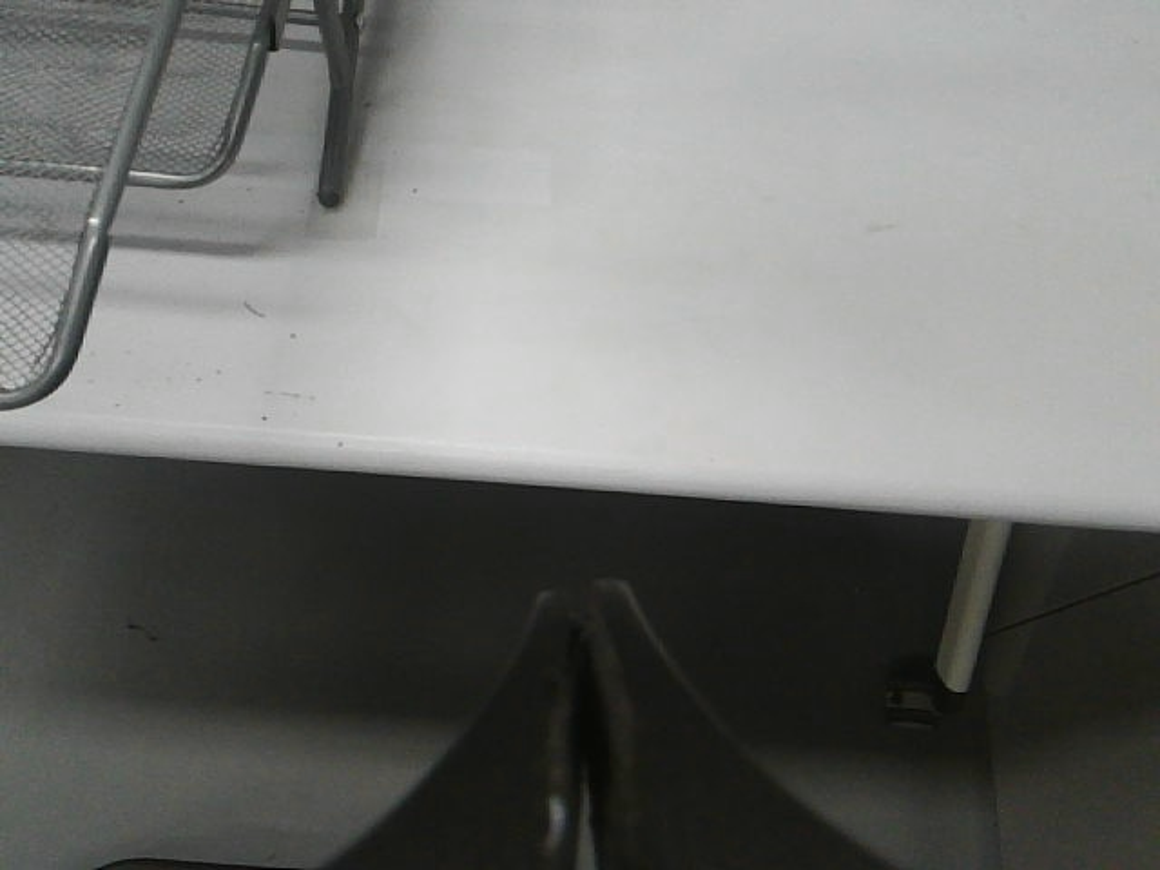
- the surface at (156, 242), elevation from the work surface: 0.00 m.
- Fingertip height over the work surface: 0.21 m.
